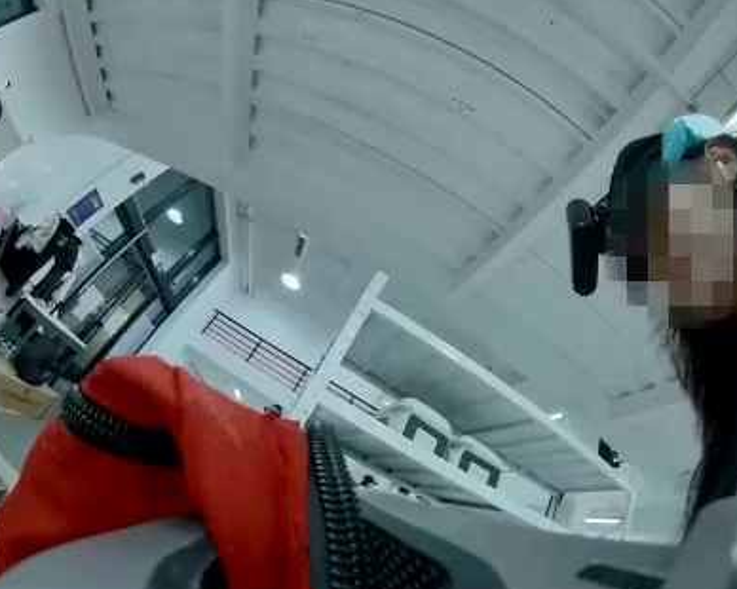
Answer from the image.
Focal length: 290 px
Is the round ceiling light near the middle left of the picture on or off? The light is on.
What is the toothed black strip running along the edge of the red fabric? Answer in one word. Zipper
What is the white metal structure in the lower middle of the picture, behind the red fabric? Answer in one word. Shelf
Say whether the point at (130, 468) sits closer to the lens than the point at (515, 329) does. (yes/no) Yes
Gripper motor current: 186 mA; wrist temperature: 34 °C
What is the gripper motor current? The gripper motor current is 186 mA.
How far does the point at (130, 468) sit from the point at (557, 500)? 2.36 m
